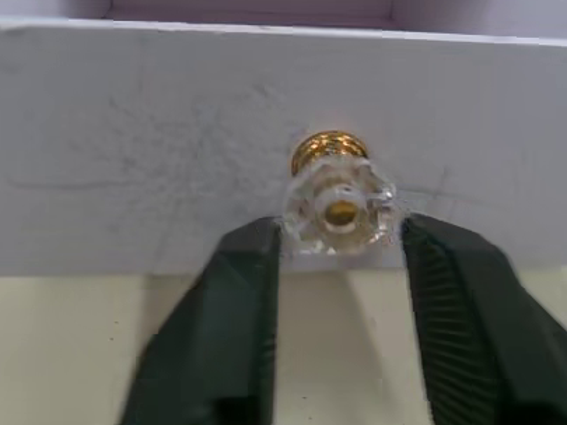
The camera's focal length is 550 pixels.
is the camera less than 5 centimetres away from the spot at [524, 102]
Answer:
Nope.
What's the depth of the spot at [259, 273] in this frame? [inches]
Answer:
3.1 inches.
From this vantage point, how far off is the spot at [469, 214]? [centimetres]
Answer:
11.2 centimetres.
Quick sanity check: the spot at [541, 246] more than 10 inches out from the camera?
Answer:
Nope.
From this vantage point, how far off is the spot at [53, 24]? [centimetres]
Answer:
8.3 centimetres.
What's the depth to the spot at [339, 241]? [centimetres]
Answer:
9.0 centimetres.
